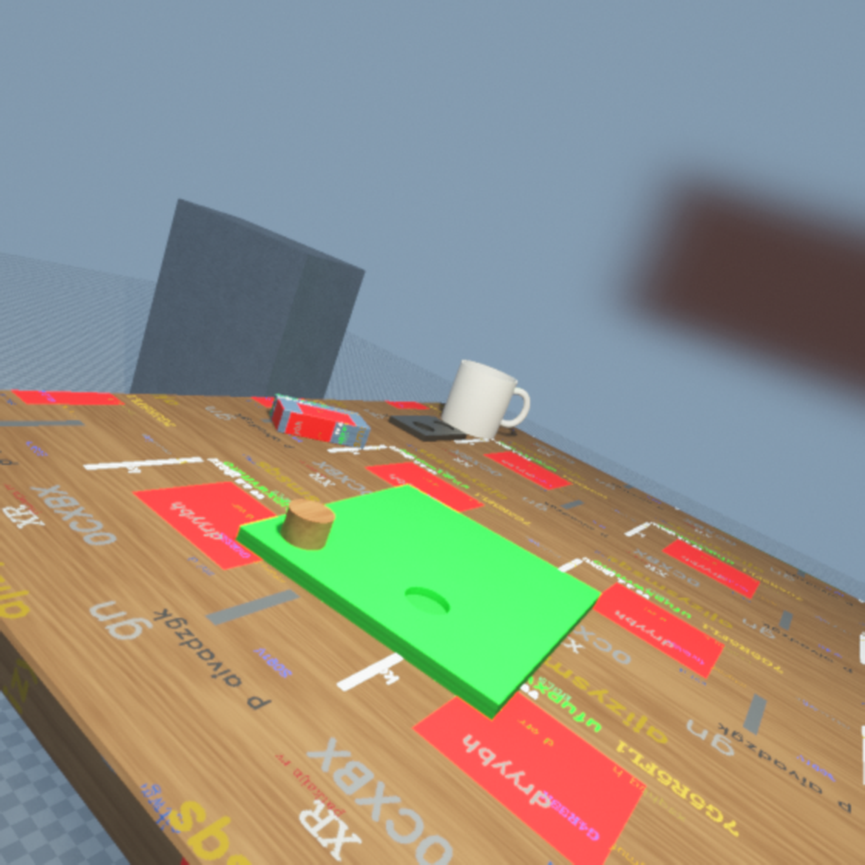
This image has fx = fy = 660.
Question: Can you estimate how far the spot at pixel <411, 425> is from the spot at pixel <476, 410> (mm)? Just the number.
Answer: 134

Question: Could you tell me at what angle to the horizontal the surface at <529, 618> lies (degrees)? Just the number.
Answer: 0

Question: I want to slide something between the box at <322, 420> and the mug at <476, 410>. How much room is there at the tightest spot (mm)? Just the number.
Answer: 238

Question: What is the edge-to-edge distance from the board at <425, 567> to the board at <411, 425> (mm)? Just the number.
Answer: 206

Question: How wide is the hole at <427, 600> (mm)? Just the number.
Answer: 32

